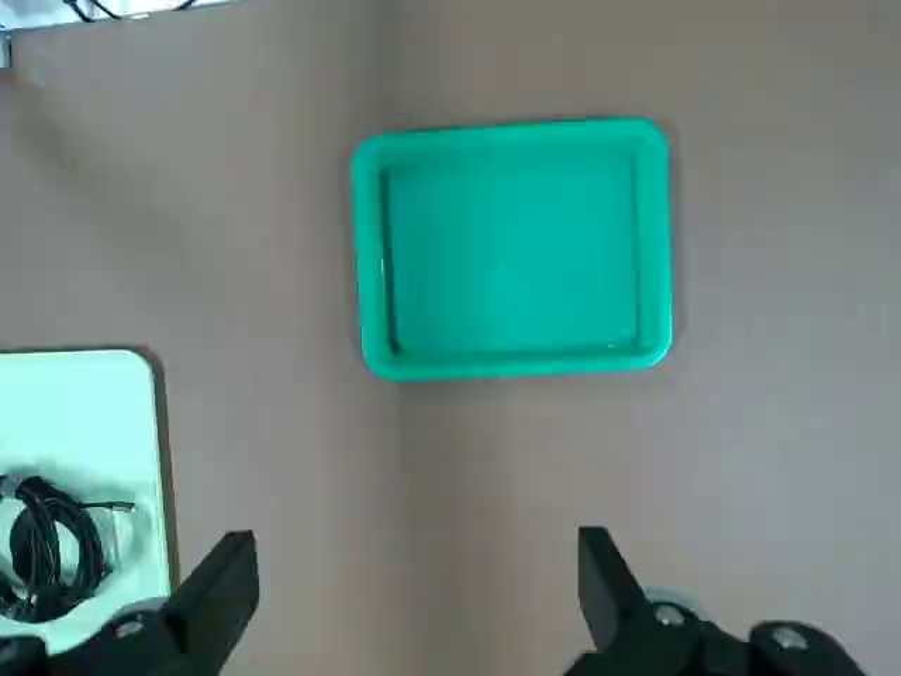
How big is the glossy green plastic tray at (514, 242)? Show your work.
Physical span ≈ 33.6 cm
Edge pixels: (356, 257), (669, 242)
Span in pixels = √((669 - 356)² + (257 - 242)²) = 313 px
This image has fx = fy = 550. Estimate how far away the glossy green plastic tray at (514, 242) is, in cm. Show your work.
Distance = focal length × physical span / span in pixels = 550 × 33.6 / 313 = 59.0 cm
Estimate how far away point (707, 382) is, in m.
0.607
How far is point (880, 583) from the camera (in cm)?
61.3
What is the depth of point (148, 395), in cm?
63.5
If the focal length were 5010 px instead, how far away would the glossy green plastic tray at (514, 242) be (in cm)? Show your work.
Distance = focal length × physical span / span in pixels = 5010 × 33.6 / 313 = 537.8 cm
